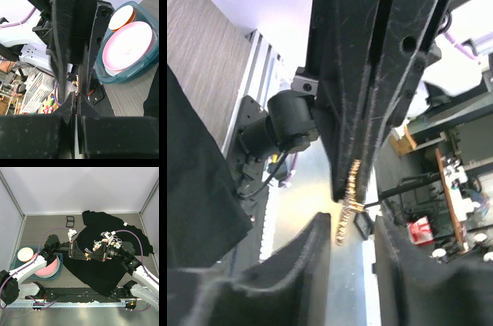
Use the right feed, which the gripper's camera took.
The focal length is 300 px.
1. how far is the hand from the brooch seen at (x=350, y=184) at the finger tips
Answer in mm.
18mm
